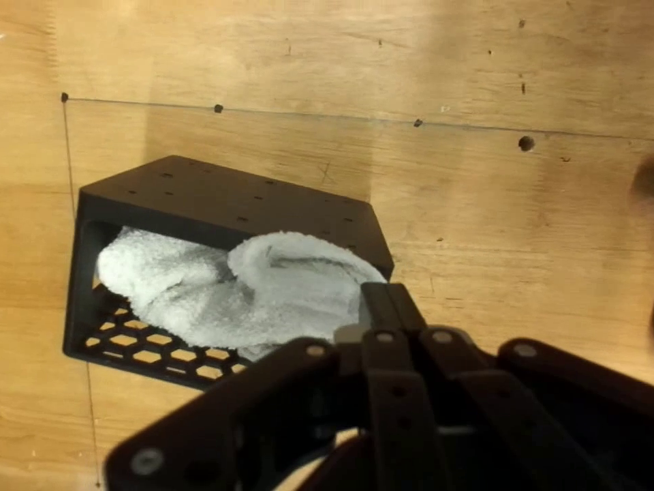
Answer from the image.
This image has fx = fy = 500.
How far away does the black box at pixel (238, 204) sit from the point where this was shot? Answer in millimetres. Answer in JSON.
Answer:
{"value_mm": 241}
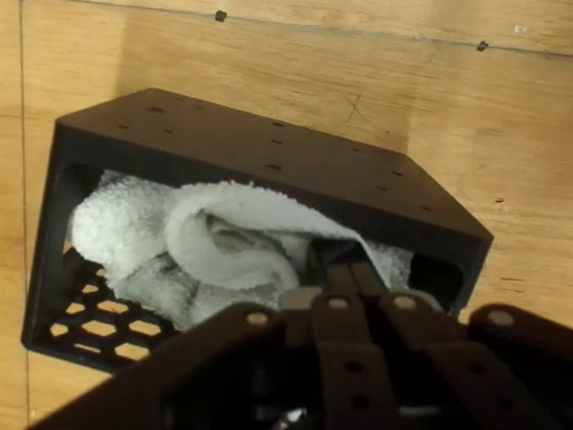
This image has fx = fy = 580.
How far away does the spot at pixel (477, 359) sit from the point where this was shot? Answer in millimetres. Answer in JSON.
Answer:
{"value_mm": 104}
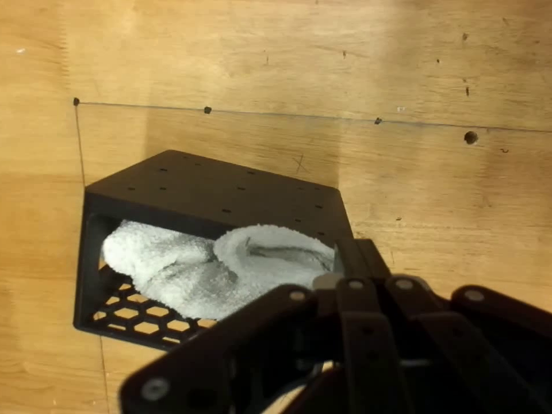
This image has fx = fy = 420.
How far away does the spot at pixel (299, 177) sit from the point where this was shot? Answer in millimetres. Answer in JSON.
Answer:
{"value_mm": 327}
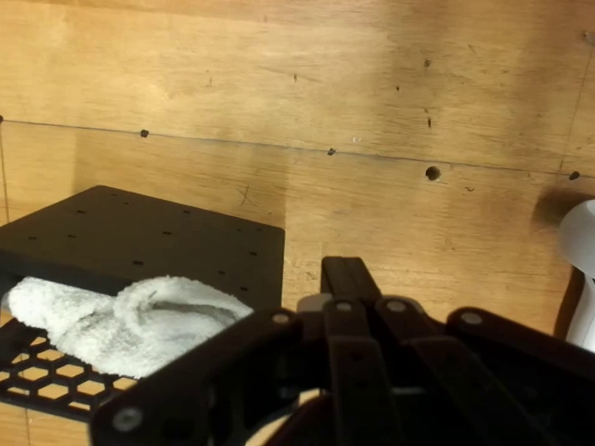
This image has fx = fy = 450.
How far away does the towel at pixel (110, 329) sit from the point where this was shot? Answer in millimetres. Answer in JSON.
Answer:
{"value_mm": 231}
